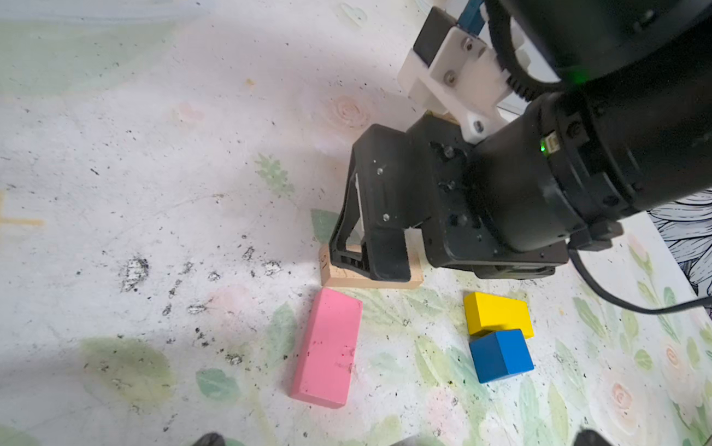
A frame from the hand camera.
<question>what is distance of the point at (30, 250) to the camera</question>
<answer>About 193 mm.</answer>
<question>When you look at this picture and think about how far things are from the camera, which would you say is nearer, the point at (228, 131) or the point at (245, 319)?</question>
<answer>The point at (245, 319).</answer>
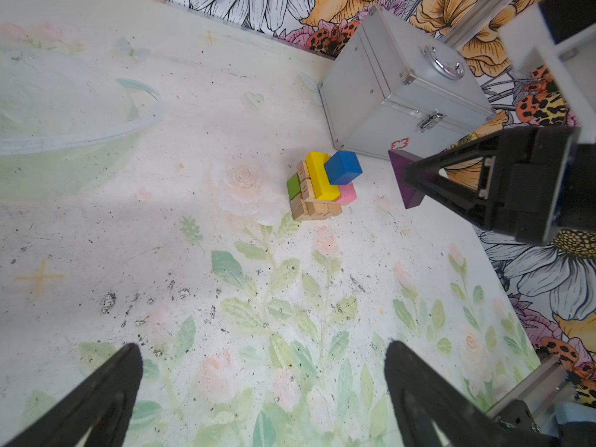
<question>what is distance of the point at (374, 308) to the camera</question>
<answer>About 395 mm.</answer>
<question>When you look at this picture and think about how far things are from the camera, which would you say is nearer, the point at (49, 351) or the point at (489, 423)?</question>
<answer>The point at (489, 423).</answer>
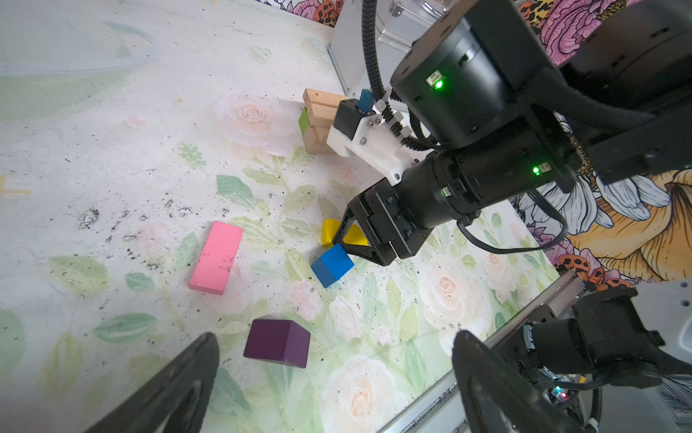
<question>what is distance of the point at (104, 71) to the camera</question>
<answer>About 280 mm.</answer>
<question>When you look at this picture and think about how far things are from the camera, which would you say is nearer, the point at (455, 180) or the point at (591, 113)?</question>
<answer>The point at (591, 113).</answer>
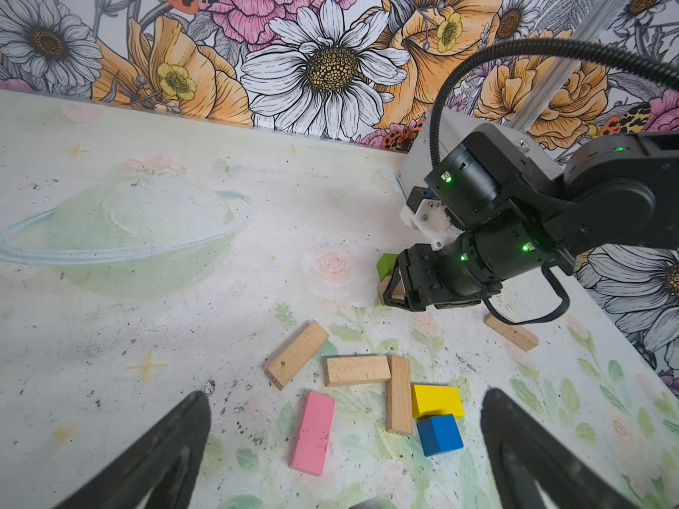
<question>what is distance of the point at (355, 282) to the camera</question>
<answer>About 418 mm.</answer>
<question>When you look at this picture and think about how far things are from the camera, which would you say is nearer, the point at (245, 141) or the point at (150, 367)?</question>
<answer>The point at (150, 367).</answer>
